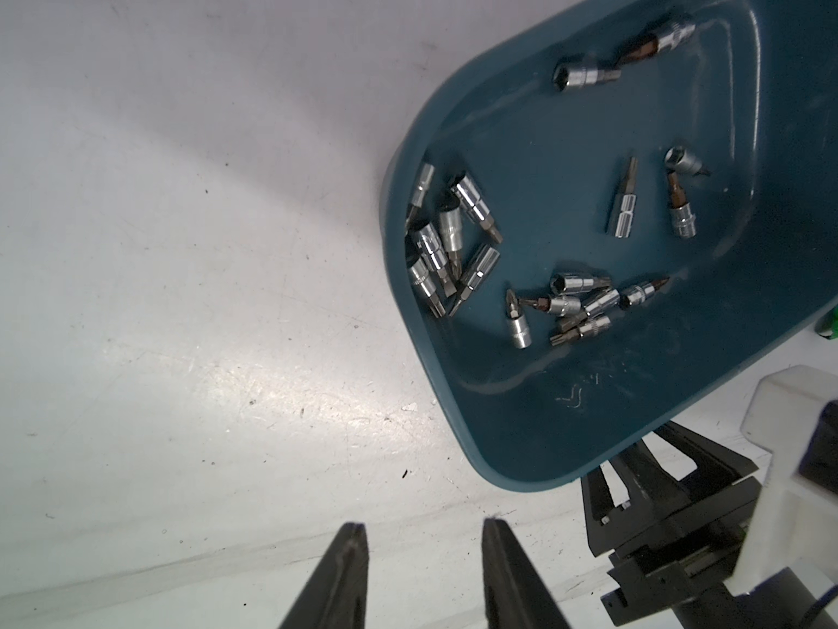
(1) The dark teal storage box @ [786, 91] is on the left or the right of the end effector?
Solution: Right.
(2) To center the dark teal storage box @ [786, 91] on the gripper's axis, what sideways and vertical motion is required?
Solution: Right: 20.0 centimetres, up: 10.4 centimetres.
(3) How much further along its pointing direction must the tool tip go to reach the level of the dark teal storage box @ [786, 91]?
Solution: About 16.0 centimetres.
